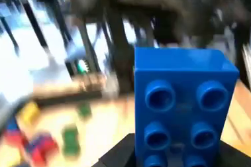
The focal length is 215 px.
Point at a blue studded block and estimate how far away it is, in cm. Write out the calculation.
Location: (179, 112)
Opposite edges: (135, 125), (223, 125)
Size in the image = 223 − 135 = 88 px
Real size ≈ 3.1 cm
Distance = focal length × real size / size in the image = 215 × 3.1 / 88 = 7.6 cm
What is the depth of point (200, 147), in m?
0.078
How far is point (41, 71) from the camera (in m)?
3.006
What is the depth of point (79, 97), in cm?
71.4
